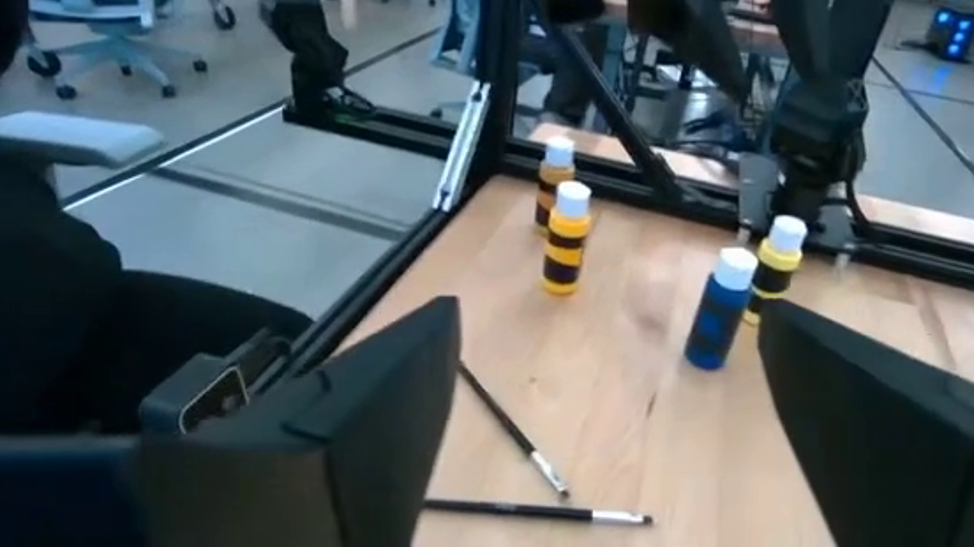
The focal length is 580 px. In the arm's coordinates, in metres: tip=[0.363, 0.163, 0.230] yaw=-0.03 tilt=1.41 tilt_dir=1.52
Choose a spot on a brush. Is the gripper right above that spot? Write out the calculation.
Brush: pixel (512, 429)
Going straight down, the gripper lands: below the image
Gap right in the image ≈ -0.018 m
Gap up in the image ≈ 0.176 m
Image right, in the arm's axes = (cos(yaw), sin(yaw)) = (cos(-0.03), sin(-0.03)) = (1.000, -0.030)
Image up, in the arm's axes = (-sin(yaw), cos(yaw)) = (0.030, 1.000)
Move = gap right × image right + gap up × image up = -0.018 × (1.000, -0.030) + 0.176 × (0.030, 1.000) = (-0.013, 0.177) m
New position = tip + move = (0.363, 0.163) + (-0.013, 0.177) = (0.350, 0.340) m
Distance to move = √((-0.013)² + 0.177²) = 0.177 m
Lined up (within 0.02 m)? 0.177 ≥ 0.02, so no
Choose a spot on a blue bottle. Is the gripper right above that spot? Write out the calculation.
Blue bottle: pixel (722, 307)
Going straight down, the gripper lands: below the image
Gap right in the image ≈ 0.128 m
Gap up in the image ≈ 0.252 m
Image right, in the arm's axes = (cos(yaw), sin(yaw)) = (cos(-0.03), sin(-0.03)) = (1.000, -0.030)
Image up, in the arm's axes = (-sin(yaw), cos(yaw)) = (0.030, 1.000)
Move = gap right × image right + gap up × image up = 0.128 × (1.000, -0.030) + 0.252 × (0.030, 1.000) = (0.136, 0.248) m
New position = tip + move = (0.363, 0.163) + (0.136, 0.248) = (0.499, 0.411) m
Distance to move = √(0.136² + 0.248²) = 0.283 m
Lined up (within 0.02 m)? 0.283 ≥ 0.02, so no
